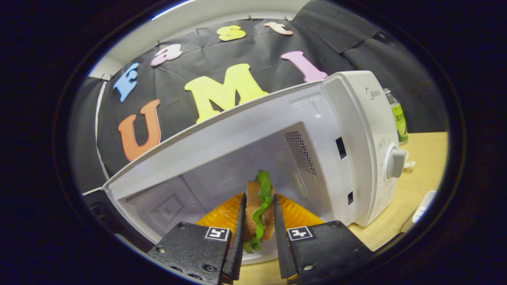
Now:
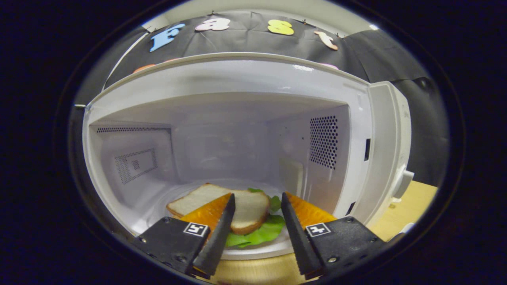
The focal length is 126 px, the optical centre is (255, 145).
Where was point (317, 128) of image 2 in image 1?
[290, 141]
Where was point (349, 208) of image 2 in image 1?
[351, 198]
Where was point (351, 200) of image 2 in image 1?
[348, 192]
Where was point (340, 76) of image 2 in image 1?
[287, 93]
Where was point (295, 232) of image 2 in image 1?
on the gripper
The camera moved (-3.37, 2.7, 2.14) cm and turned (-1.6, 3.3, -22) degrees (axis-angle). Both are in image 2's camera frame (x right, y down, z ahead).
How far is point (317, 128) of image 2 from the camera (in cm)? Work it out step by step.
In image 1: (290, 141)
Lens distortion: too large to triangulate
Depth ≈ 13.0 cm
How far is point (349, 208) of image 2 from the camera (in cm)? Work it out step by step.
In image 1: (351, 198)
Lens distortion: too large to triangulate
Depth ≈ 10.0 cm
